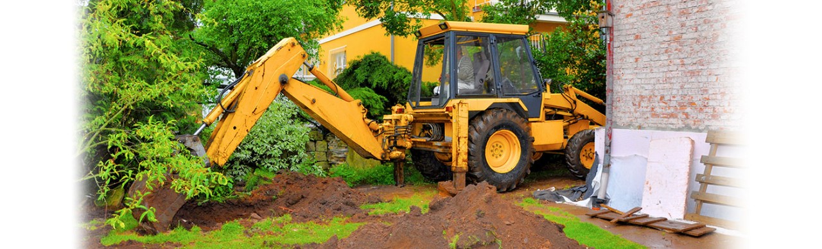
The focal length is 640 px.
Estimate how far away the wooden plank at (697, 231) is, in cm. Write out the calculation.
Edges: (686, 235), (715, 228)
True size ≈ 28.1 cm
Size in pixels = √((715 − 686)² + (235 − 228)²) = 30 px
Depth = focal length × true size / size in pixels = 640 × 28.1 / 30 = 599.5 cm
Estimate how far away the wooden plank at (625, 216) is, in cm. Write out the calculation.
Edges: (610, 223), (646, 214)
True size ≈ 39.2 cm
Size in pixels = √((646 − 610)² + (223 − 214)²) = 37 px
Depth = focal length × true size / size in pixels = 640 × 39.2 / 37 = 678.1 cm
